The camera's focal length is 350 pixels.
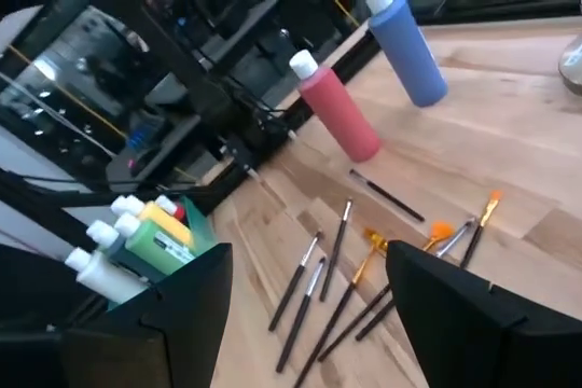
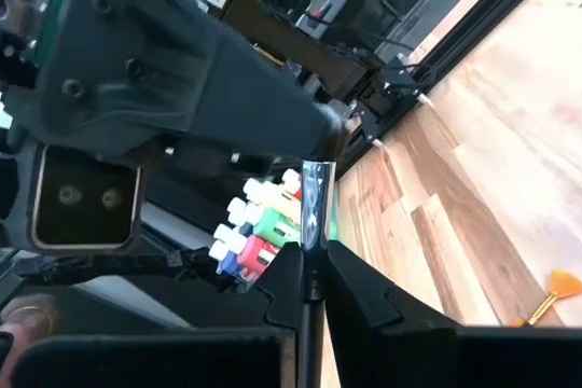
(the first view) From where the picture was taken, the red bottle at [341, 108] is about 44.0 centimetres away.
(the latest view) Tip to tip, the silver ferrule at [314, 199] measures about 2.9 centimetres.
